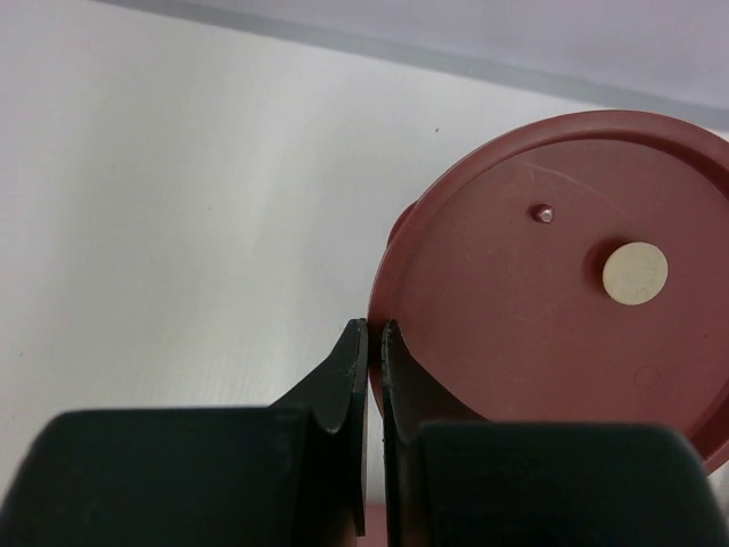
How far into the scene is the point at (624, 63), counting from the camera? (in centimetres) Estimated at 29.8 centimetres.
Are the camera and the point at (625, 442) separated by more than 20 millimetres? yes
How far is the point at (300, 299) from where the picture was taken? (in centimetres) Maybe 27.7 centimetres.
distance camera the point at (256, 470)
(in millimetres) Approximately 31 millimetres.
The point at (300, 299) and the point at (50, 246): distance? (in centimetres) ~15.5 centimetres
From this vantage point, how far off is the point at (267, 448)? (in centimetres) 3.2 centimetres.
